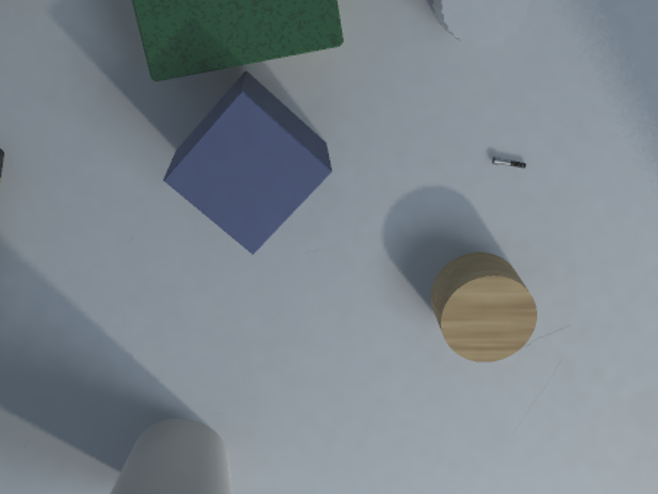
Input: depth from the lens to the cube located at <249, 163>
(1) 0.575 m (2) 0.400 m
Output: (2)
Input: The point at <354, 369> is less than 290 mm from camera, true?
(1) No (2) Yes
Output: (1)
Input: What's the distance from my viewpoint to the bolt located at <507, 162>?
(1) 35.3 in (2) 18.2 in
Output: (2)
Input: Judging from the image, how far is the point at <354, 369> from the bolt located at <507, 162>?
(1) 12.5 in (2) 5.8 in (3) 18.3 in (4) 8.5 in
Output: (2)
